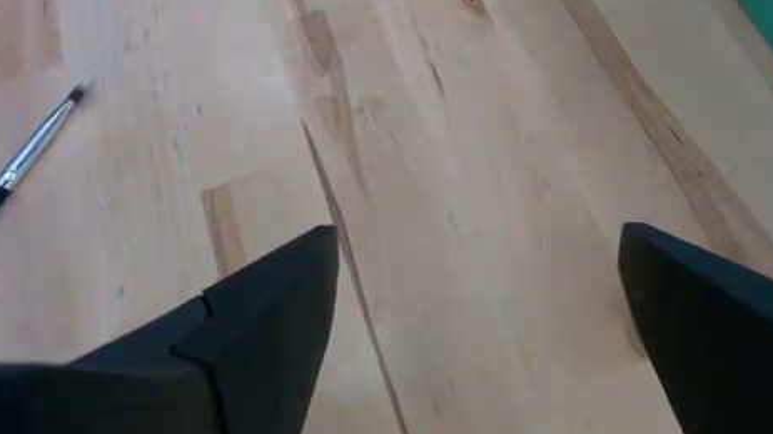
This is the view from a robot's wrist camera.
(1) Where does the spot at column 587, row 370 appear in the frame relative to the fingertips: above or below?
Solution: below
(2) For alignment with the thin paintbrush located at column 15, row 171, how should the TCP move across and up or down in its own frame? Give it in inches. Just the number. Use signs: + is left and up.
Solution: (6.8, -0.8)
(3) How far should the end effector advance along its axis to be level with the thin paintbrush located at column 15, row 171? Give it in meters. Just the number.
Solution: 0.094
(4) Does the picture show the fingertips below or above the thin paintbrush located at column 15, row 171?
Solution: below
